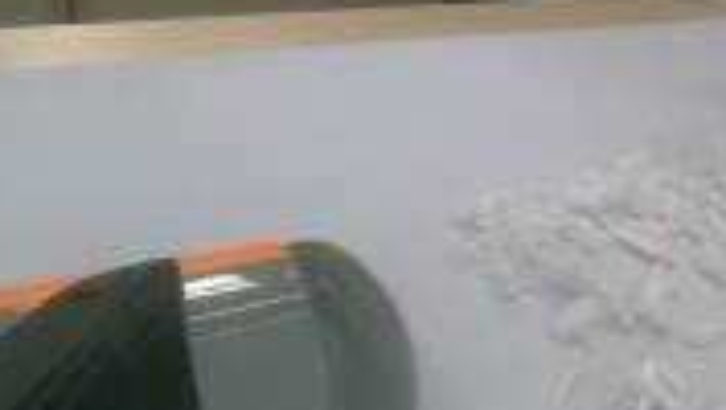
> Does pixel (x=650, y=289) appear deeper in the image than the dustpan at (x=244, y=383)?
Yes.
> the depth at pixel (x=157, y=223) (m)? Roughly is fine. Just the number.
0.32
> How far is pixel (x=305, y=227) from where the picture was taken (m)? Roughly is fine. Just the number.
0.32
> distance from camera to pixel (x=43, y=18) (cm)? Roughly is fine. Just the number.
151
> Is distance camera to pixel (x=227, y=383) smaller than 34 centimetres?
Yes.
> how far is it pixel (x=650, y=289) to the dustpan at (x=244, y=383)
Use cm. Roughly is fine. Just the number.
15
